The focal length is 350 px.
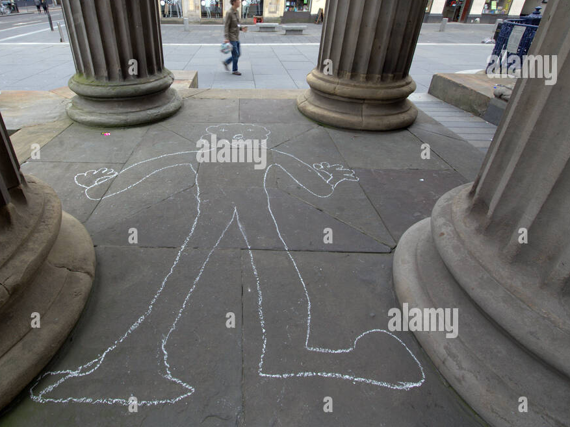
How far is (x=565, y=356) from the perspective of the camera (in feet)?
6.22

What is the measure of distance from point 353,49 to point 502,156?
3.45 meters

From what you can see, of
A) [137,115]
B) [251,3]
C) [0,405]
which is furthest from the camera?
[251,3]

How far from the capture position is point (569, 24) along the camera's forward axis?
71.2 inches

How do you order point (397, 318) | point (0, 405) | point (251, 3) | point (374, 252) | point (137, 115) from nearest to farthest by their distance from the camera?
point (0, 405) < point (397, 318) < point (374, 252) < point (137, 115) < point (251, 3)

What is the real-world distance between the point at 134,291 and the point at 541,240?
2.42 meters

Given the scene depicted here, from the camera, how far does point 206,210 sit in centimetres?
322

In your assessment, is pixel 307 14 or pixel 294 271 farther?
pixel 307 14

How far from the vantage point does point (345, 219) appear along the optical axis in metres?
3.35

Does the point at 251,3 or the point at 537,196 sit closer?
the point at 537,196

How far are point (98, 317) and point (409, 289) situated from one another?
6.75 feet

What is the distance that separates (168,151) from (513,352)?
12.0 feet

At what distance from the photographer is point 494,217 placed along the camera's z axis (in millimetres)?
2280

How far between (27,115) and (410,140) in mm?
5751

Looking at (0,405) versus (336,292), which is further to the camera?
(336,292)

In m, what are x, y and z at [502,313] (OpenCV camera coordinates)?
(1.09, 0.50, 2.07)

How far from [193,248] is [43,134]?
10.9 feet

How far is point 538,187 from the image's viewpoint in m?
2.01

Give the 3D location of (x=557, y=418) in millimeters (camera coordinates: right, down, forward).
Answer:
(1210, 920, 1918)

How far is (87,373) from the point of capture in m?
1.92

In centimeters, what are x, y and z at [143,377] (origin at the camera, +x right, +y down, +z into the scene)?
(-80, 91, 195)

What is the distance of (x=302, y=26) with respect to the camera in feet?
66.8

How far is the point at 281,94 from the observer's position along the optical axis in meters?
6.37
